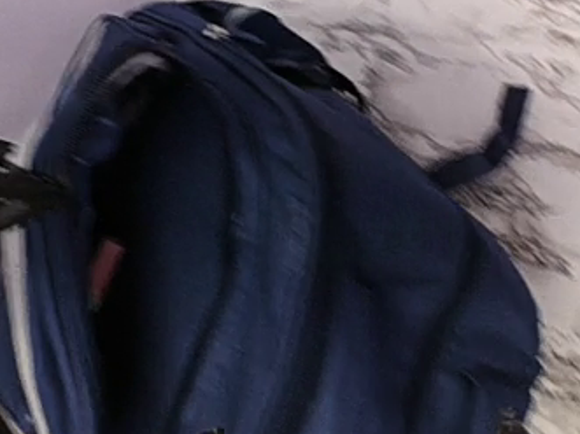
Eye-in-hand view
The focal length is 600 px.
[INFO] the spot at column 46, row 207 depth (millimeters): 247
[INFO] range the spot at column 297, row 391 to the spot at column 46, row 207 (millimeters): 130
[INFO] distance camera to the spot at column 512, row 60 (millimeters): 498
[INFO] distance from camera to the spot at column 297, row 391 (millimeters): 243
